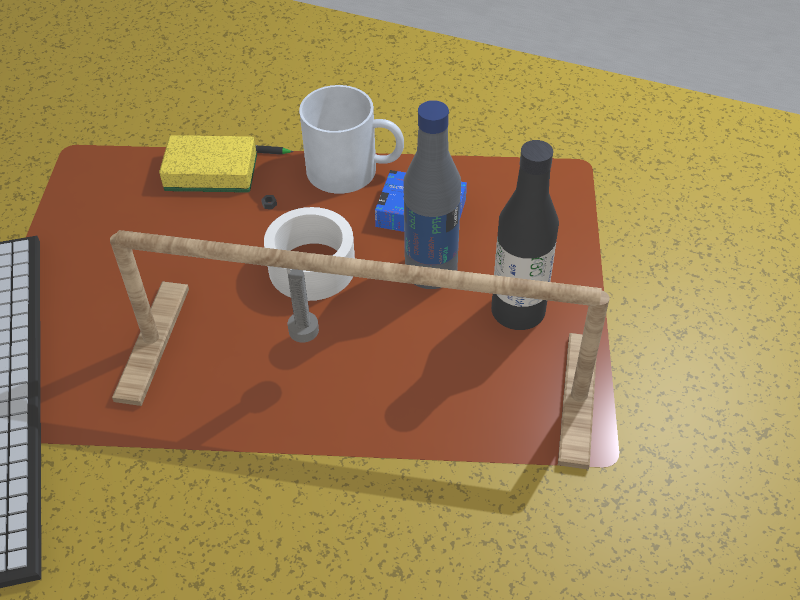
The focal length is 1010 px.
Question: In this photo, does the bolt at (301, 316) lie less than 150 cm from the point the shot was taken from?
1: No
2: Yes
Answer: 2: Yes

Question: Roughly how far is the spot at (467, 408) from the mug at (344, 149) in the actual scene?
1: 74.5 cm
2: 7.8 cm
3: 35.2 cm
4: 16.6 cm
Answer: 3: 35.2 cm

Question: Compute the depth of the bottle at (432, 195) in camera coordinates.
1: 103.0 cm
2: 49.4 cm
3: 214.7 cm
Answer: 1: 103.0 cm

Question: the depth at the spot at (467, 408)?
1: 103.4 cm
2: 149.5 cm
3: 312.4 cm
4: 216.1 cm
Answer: 1: 103.4 cm

